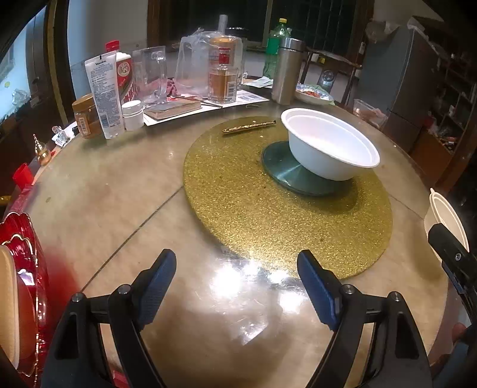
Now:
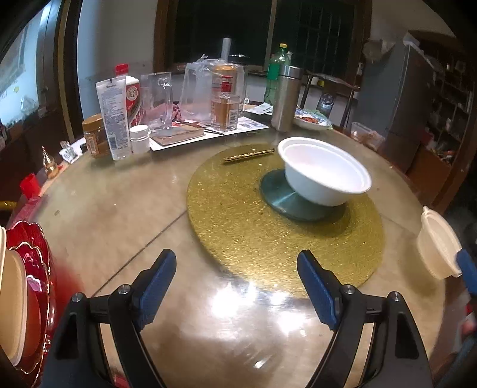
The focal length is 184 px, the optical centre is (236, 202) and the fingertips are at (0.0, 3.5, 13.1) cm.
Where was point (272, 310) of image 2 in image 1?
[277, 292]
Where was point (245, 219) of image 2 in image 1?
[247, 193]
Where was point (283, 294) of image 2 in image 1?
[289, 276]
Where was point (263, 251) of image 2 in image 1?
[268, 228]
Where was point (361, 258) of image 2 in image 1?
[369, 237]
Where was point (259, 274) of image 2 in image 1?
[263, 254]
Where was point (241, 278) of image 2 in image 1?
[244, 259]
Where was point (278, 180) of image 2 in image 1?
[281, 152]
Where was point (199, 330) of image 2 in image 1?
[199, 316]
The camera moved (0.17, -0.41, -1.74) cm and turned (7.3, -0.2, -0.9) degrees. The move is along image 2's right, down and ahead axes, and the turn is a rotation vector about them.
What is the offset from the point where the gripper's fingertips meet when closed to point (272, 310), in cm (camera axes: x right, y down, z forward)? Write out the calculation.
In image 1: (277, 292)
Lens distortion: too large to triangulate
Estimated depth ≈ 16.0 cm
Right of the camera ≈ 3.6 cm
Down from the camera ≈ 10.9 cm
From the fingertips = (right, down, depth) − fingertips = (3.6, 10.9, 16.0) − (0.0, 3.5, 13.1) = (3.6, 7.4, 2.9) cm
Between the fingers? no
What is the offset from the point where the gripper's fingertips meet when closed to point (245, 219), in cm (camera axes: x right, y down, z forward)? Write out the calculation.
In image 1: (247, 193)
Lens distortion: small
Corrected for the turn = (247, 193) rotated by (-7.3, 0.2, 0.9) degrees = (248, 217)
Shift in x = 248 − 245 = 3 px, too small to triangulate
Estimated depth ≈ 22.1 cm
Right of the camera = (x − centre x) × depth / focal length = (245 − 236) × 22.1 / 184 = 1.1 cm
Down from the camera = (y − centre y) × depth / focal length = (219 − 202) × 22.1 / 184 = 2.0 cm
From the fingertips = (right, down, depth) − fingertips = (1.1, 2.0, 22.1) − (0.0, 3.5, 13.1) = (1.1, -1.5, 9.0) cm
Between the fingers? no
